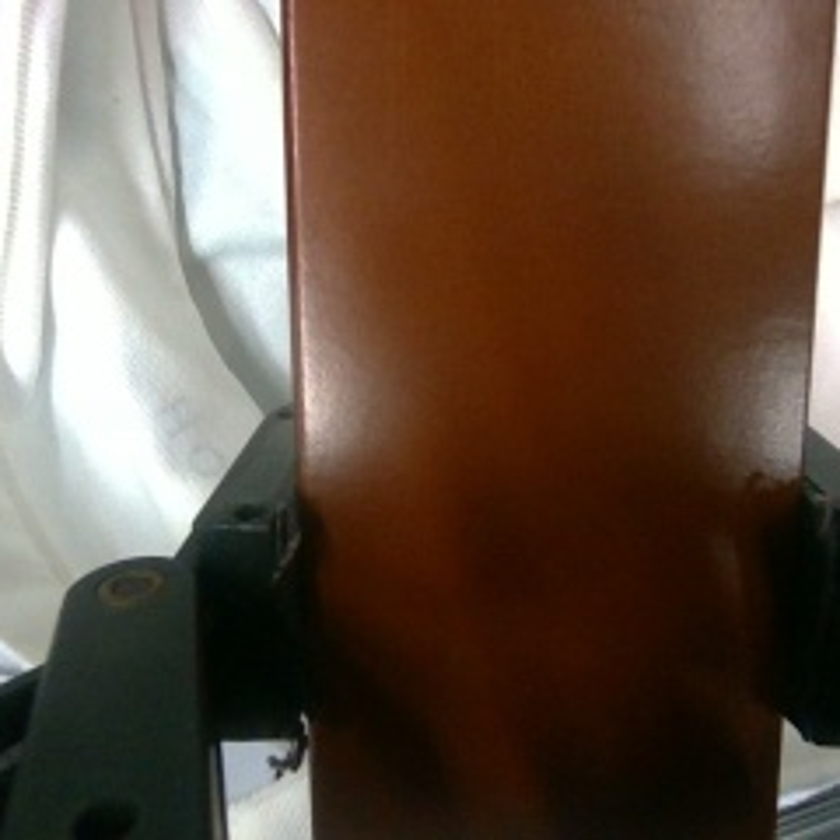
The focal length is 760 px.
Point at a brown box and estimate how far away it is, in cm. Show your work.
Location: (558, 404)
Opposite edges: (299, 420), (803, 420)
Span in pixels = 803 − 299 = 504 px
Physical span ≈ 5.2 cm
Distance from the camera = focal length × physical span / span in pixels = 760 × 5.2 / 504 = 7.8 cm
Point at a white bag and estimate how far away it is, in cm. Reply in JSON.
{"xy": [61, 264], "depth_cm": 16.3}
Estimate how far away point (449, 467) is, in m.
0.08
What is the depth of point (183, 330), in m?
0.18
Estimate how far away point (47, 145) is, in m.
0.15
